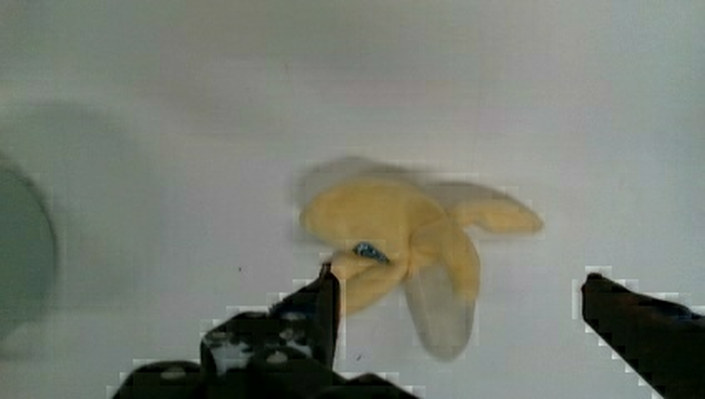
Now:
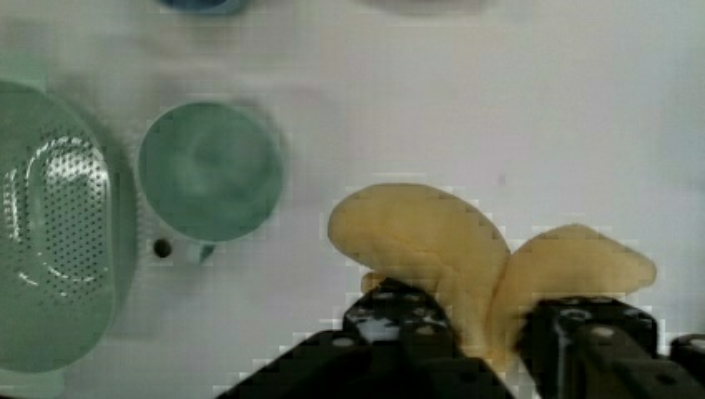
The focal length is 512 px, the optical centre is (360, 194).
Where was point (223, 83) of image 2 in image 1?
out of view
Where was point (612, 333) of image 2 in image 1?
on the gripper
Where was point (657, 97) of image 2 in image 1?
out of view
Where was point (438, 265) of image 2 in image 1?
moved
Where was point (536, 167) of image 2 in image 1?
out of view
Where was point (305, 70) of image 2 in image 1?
out of view
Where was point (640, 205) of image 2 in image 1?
out of view
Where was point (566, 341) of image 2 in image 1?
on the gripper
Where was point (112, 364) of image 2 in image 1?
out of view
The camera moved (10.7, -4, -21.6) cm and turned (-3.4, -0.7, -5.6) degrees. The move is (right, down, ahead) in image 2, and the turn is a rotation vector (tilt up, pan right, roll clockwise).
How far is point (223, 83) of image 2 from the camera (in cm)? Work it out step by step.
In image 1: out of view, so can't triangulate
Depth by eye: about 48.8 cm
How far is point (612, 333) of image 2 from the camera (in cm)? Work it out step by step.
In image 1: it moves with the camera, so can't triangulate
Depth by eye: about 11.9 cm
